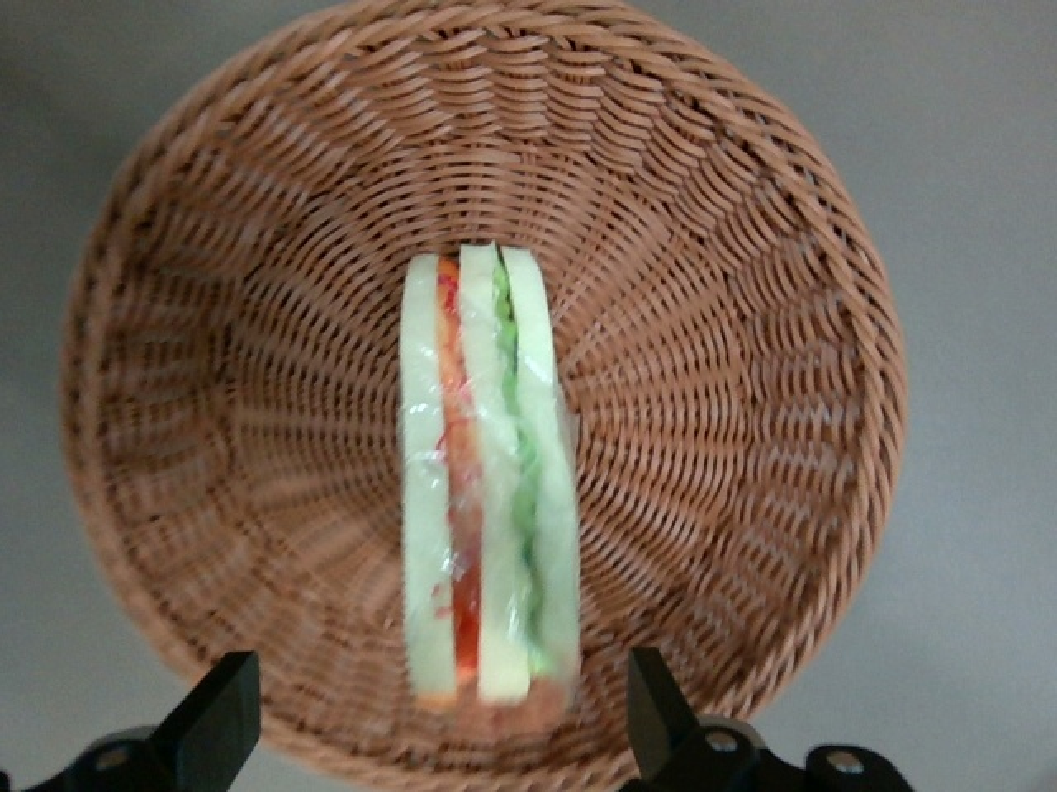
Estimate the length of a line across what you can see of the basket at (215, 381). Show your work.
Physical size: about 28.9 cm
Opposite edges: (61, 396), (905, 396)
Size in pixels = 905 - 61 = 844 px
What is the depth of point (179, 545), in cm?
24.8
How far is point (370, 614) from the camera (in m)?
0.278
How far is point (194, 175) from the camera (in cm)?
21.1
